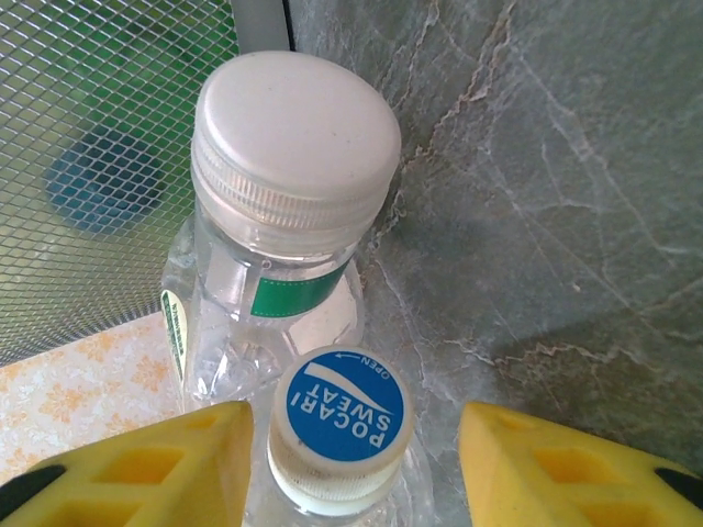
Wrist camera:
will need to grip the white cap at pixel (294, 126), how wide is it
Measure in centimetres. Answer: 3.8
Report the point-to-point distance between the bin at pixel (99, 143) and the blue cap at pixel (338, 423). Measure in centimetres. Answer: 10.0
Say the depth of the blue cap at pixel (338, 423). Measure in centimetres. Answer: 8.5
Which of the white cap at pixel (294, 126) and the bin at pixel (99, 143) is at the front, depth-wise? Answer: white cap
